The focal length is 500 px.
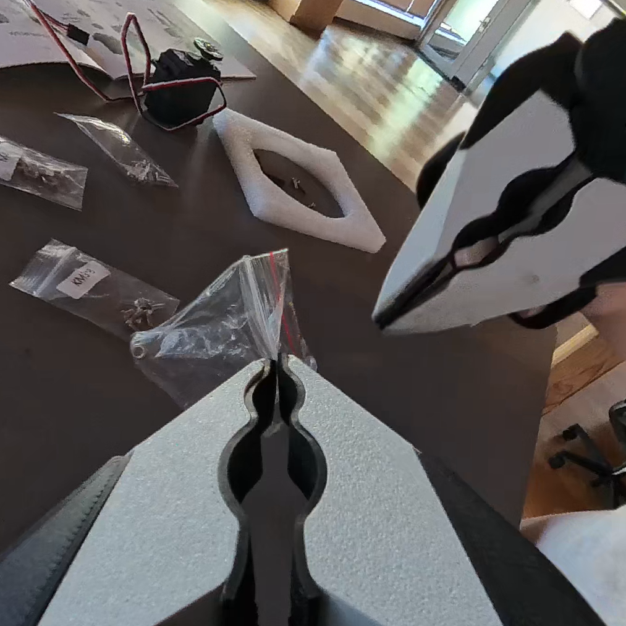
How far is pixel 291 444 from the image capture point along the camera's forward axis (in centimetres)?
10.1

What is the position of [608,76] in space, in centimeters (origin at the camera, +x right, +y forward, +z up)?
(10.3, 20.2, 7.8)

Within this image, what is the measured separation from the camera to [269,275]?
0.505 feet

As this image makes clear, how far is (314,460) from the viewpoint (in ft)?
0.309

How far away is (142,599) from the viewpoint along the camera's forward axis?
0.202ft

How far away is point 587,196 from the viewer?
0.183 m

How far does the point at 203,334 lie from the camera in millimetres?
155

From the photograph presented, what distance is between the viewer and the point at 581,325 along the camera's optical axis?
14.269ft

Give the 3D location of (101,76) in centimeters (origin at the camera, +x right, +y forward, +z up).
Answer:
(-14.5, 36.7, 15.3)

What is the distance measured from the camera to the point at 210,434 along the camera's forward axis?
98 mm

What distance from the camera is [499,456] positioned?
0.310m

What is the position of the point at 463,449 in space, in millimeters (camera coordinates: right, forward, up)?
(90, 293, -85)
